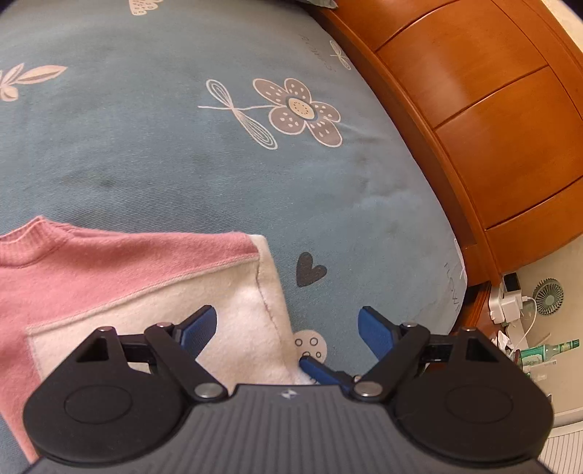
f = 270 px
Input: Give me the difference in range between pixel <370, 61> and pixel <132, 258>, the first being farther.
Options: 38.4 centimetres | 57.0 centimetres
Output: 38.4 centimetres
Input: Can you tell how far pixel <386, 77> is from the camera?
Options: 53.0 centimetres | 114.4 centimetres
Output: 53.0 centimetres
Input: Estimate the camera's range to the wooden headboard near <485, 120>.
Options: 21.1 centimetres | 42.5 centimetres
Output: 42.5 centimetres
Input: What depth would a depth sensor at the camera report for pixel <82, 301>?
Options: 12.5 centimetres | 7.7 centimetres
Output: 12.5 centimetres
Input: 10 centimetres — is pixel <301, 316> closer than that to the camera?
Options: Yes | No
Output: No
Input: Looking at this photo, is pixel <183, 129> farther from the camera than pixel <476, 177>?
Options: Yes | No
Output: No
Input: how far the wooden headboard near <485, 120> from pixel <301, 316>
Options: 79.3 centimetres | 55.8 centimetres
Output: 55.8 centimetres
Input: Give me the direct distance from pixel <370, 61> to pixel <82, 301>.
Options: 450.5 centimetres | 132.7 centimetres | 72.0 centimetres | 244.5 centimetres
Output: 72.0 centimetres
